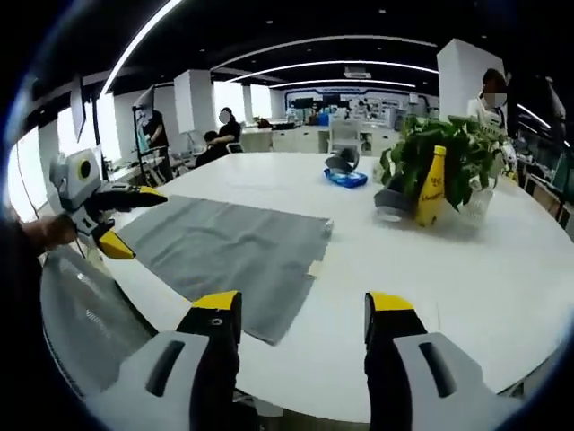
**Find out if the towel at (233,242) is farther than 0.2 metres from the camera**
Yes

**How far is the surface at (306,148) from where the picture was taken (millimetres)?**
2834

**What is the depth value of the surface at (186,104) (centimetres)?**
346.0

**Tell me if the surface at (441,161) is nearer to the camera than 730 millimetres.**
Yes

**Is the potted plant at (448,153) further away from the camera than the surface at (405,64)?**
No

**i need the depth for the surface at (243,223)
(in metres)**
0.491

